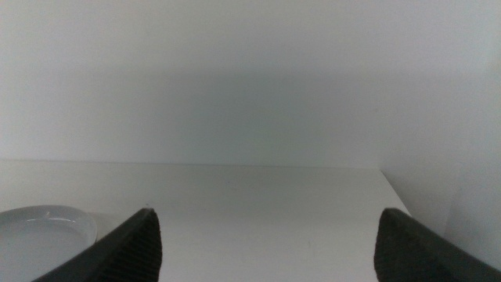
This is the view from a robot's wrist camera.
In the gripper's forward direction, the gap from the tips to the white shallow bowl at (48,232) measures 276 millimetres.
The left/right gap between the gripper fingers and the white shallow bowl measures 261 millimetres to the left.
